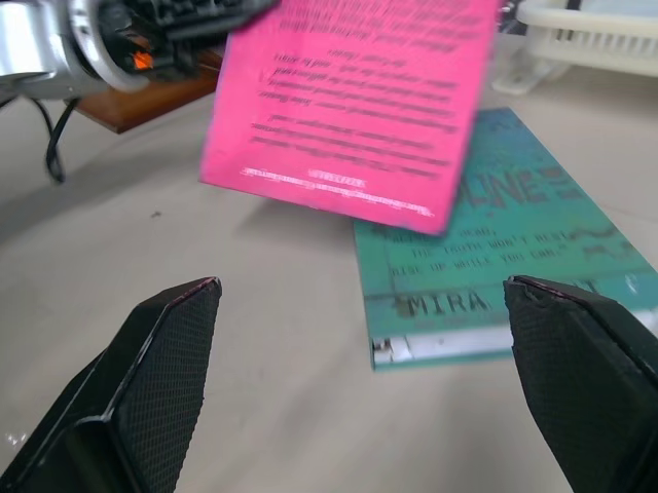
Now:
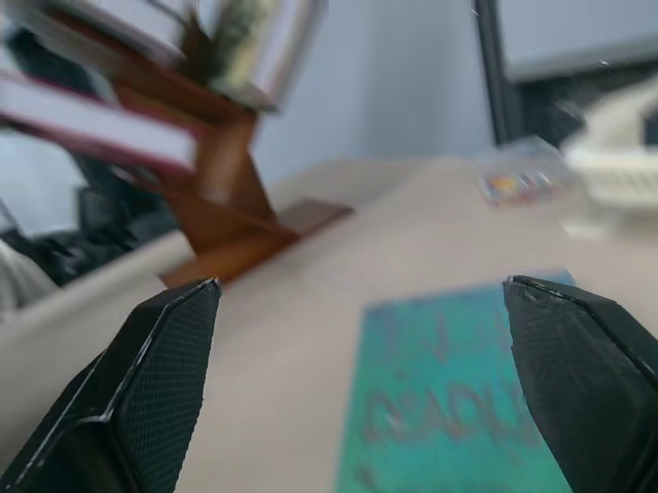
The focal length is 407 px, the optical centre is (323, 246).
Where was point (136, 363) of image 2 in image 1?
on the gripper
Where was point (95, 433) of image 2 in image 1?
on the gripper
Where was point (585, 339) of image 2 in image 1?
on the gripper
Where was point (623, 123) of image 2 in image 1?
out of view
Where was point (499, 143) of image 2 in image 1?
hidden
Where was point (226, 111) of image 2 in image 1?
out of view
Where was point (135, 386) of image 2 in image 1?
on the gripper
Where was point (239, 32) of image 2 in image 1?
out of view
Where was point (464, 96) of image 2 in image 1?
out of view
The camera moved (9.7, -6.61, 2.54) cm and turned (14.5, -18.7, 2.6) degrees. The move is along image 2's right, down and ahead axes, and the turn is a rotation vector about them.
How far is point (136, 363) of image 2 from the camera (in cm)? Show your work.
Match in image 1: it moves with the camera, so can't triangulate
Depth by eye ≈ 6.3 cm
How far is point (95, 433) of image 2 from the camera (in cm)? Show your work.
Match in image 1: it moves with the camera, so can't triangulate
Depth by eye ≈ 5.5 cm
